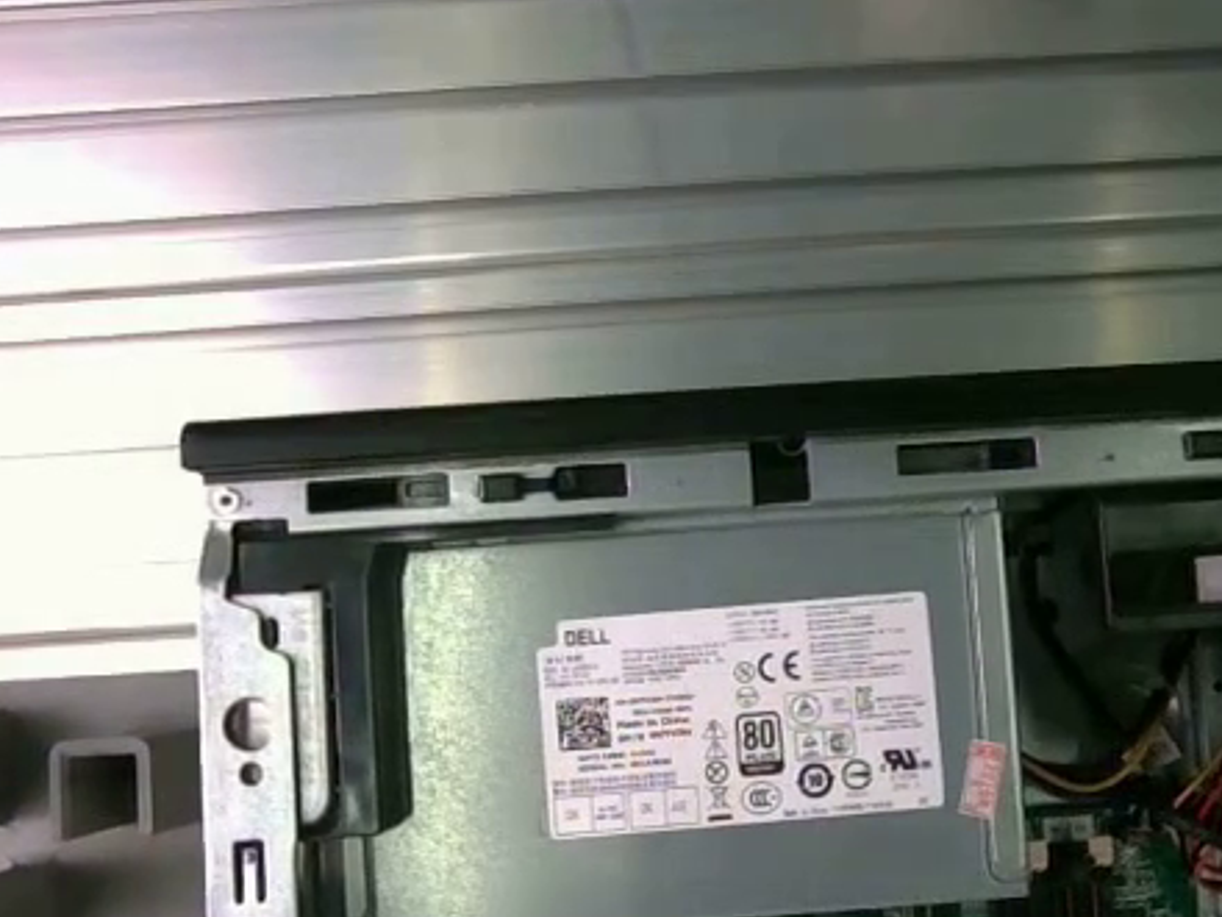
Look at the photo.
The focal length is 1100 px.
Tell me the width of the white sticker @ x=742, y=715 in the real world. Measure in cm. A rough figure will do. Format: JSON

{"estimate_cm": 4}

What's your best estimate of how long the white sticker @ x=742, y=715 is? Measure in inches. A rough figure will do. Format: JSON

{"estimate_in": 3}

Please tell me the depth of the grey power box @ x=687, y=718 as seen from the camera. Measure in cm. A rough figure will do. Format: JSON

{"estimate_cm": 22}

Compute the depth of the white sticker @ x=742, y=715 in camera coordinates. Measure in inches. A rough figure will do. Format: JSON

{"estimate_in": 8}

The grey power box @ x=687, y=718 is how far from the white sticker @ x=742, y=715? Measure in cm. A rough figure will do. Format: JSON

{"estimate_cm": 1}

